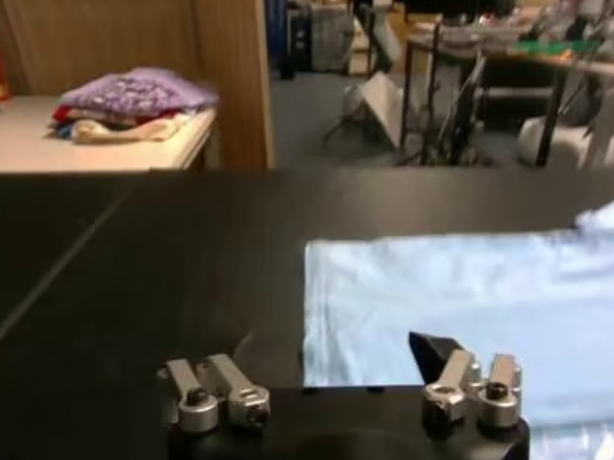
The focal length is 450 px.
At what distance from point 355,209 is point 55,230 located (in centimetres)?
35.3

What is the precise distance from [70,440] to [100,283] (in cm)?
17.8

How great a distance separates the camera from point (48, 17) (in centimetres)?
124.1

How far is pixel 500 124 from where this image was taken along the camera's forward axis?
3831 millimetres

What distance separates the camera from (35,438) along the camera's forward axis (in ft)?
0.919

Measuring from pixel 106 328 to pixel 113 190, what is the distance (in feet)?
1.019

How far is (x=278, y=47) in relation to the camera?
7.191m

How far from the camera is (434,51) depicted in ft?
7.532

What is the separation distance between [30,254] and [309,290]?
0.996ft

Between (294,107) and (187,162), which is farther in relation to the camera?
(294,107)

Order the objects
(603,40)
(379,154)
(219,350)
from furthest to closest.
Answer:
(379,154) → (603,40) → (219,350)

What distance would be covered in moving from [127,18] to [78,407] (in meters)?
1.276

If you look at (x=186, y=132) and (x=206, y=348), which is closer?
(x=206, y=348)

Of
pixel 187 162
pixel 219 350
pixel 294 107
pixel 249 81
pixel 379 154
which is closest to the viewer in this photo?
pixel 219 350

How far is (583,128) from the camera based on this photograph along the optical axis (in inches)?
106.03

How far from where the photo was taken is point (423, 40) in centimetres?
266.3

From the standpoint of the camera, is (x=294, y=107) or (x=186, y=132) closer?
(x=186, y=132)

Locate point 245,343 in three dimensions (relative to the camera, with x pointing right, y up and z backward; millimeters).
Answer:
(-48, -89, -351)

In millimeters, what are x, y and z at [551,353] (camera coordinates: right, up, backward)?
(184, -93, -333)

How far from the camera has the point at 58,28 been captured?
125.8cm

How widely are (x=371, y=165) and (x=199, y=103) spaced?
2.144 meters

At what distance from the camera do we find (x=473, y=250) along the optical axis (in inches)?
18.31

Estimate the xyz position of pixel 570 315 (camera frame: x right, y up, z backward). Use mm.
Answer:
(223, -72, -374)
